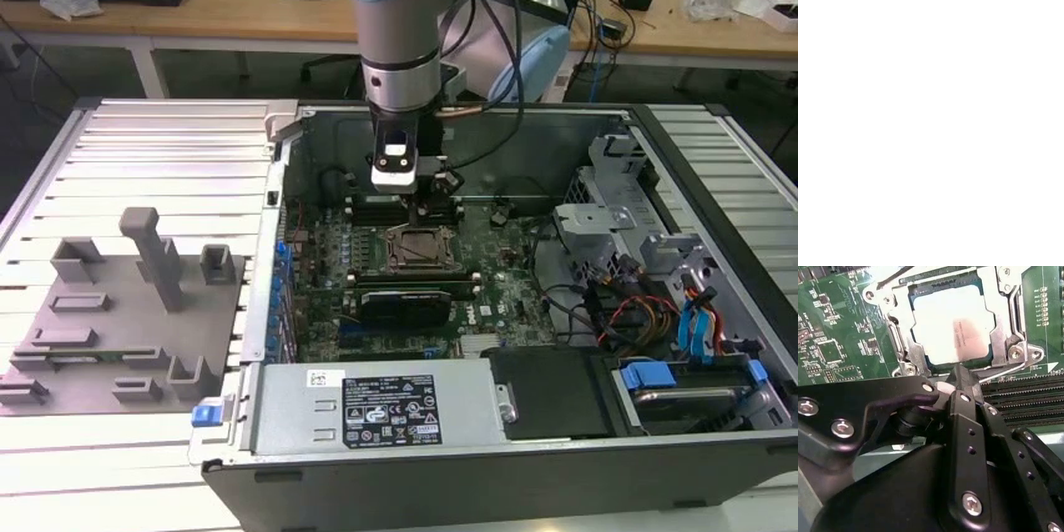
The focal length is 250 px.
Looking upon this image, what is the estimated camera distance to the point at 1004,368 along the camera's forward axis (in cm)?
16.1

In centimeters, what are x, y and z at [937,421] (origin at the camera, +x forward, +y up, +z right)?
(11.4, -1.0, 0.3)

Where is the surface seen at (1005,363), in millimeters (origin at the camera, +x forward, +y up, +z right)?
(157, 22, 47)

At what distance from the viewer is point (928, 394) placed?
108mm

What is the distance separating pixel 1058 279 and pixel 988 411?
8.2 cm

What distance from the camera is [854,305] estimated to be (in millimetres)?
164

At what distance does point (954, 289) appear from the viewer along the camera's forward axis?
0.139m

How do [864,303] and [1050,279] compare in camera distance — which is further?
[864,303]

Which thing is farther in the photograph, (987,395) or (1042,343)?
(987,395)

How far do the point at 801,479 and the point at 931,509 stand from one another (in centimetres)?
3.4

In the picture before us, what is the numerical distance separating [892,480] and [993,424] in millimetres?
59

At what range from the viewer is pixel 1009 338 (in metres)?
0.150

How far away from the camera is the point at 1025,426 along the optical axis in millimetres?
182

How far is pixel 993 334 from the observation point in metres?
0.148

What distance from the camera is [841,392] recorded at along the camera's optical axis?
8.4cm

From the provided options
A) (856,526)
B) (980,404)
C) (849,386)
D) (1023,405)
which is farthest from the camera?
(1023,405)

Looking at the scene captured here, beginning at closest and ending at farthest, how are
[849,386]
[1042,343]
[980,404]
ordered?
[849,386], [980,404], [1042,343]

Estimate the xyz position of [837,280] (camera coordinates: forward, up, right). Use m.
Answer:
(0.158, 0.074, -0.058)

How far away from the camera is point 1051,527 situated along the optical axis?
0.065 m

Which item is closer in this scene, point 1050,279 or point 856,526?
point 856,526

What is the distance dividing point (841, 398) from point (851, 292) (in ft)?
0.346

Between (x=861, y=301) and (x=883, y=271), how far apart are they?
0.082 ft

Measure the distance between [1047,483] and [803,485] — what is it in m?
0.086
